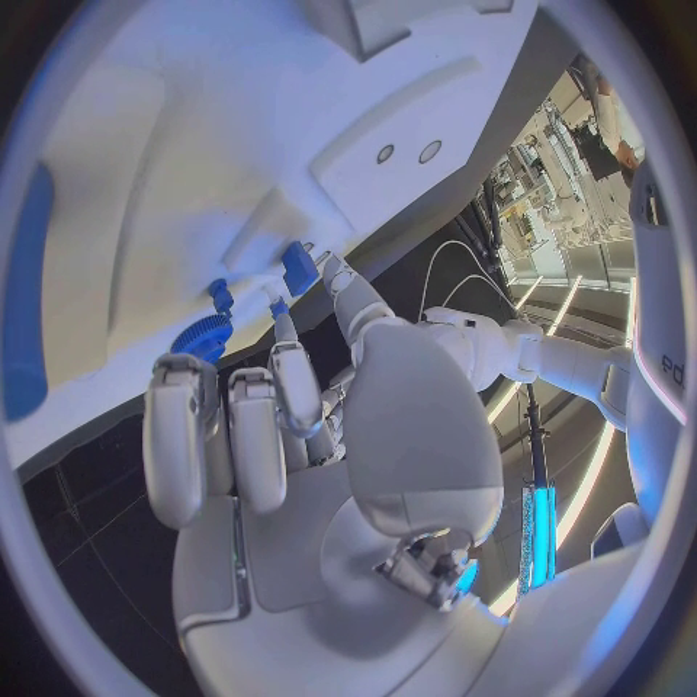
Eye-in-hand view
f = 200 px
If you measured straight from the short block @ x=298, y=267 to the spot at pixel x=259, y=224 with a ruler, what would you get? -> 38 millimetres.
If you measured straight from the spot at pixel x=363, y=215 to the spot at pixel x=182, y=249 with a ruler, what would you get? -> 143 millimetres.
If you measured straight from the spot at pixel x=299, y=228 to the spot at pixel x=247, y=211 with a ruler, what would you get? -> 43 millimetres.
If you measured straight from the spot at pixel x=318, y=182 to the spot at pixel x=363, y=138 with a ruler, what would you get? -> 32 millimetres.
